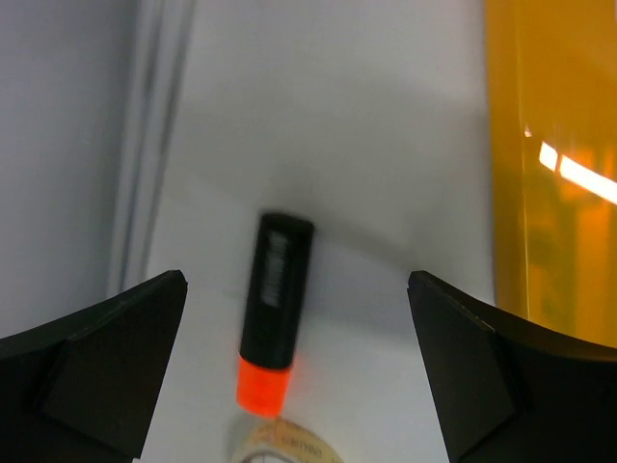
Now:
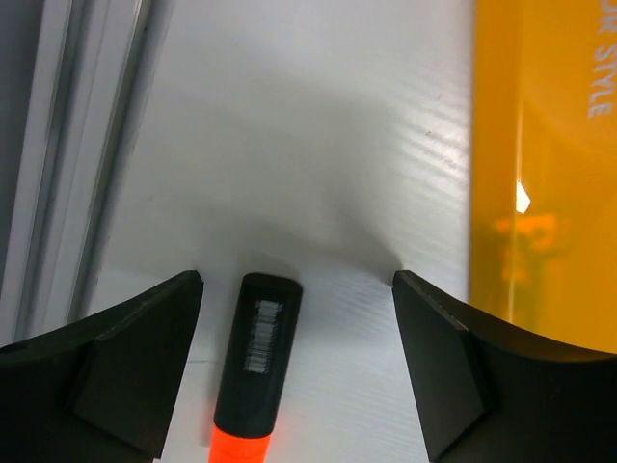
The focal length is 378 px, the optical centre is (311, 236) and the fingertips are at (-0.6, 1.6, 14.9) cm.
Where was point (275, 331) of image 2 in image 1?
[285, 266]
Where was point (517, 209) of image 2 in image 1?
[539, 160]
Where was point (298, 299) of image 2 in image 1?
[308, 237]
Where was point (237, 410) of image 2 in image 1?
[257, 342]
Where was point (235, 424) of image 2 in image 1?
[256, 356]
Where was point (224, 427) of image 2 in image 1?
[247, 357]
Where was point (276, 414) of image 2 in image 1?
[293, 349]
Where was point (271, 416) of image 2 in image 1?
[288, 350]
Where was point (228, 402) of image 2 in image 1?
[250, 334]
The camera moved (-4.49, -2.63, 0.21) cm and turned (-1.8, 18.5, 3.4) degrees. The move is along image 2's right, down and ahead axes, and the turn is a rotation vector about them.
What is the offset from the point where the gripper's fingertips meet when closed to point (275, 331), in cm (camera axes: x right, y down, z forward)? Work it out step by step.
In image 1: (285, 266)
Lens distortion: small
Without the rotation = (285, 266) rotated by (1.8, -18.5, -3.4) degrees = (157, 261)
Disparity in x = 157 − 275 = -118 px
Pixels from centre = 157 − 311 = -154 px
Depth = (focal length × move right − pixels from centre × move ahead) / disparity = (378 × (-4.49) − (-154) × 0.21) / (-118) = (-1697.22 − (-32.34)) / (-118) = -1664.88 / (-118) = 14.1 cm
Right of the camera = (x − centre x) × depth / focal length = (275 − 311) × 14.1 / 378 = -1.3 cm
Down from the camera = (y − centre y) × depth / focal length = (331 − 236) × 14.1 / 378 = 3.5 cm
Offset = (right, down, depth) − fingertips = (-1.3, 3.5, 14.1) − (-0.6, 1.6, 14.9) = (-0.7, 1.9, -0.8) cm
If I closed now, would that point be between the fingertips? yes
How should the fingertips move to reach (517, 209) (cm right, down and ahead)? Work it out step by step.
In image 1: (539, 160)
Lens distortion: small
Without the rotation = (539, 160) rotated by (1.8, -18.5, -3.4) degrees = (392, 149)
Disparity in x = 392 − 517 = -125 px
Pixels from centre = 392 − 311 = 81 px
Depth = (focal length × move right − pixels from centre × move ahead) / disparity = (378 × (-4.49) − 81 × 0.21) / (-125) = (-1697.22 − 17.01) / (-125) = -1714.23 / (-125) = 13.7 cm
Right of the camera = (x − centre x) × depth / focal length = (517 − 311) × 13.7 / 378 = 7.5 cm
Down from the camera = (y − centre y) × depth / focal length = (209 − 236) × 13.7 / 378 = -1.0 cm
Offset = (right, down, depth) − fingertips = (7.5, -1.0, 13.7) − (-0.6, 1.6, 14.9) = (8.1, -2.6, -1.2) cm
If I closed now, would that point be between the fingertips? no
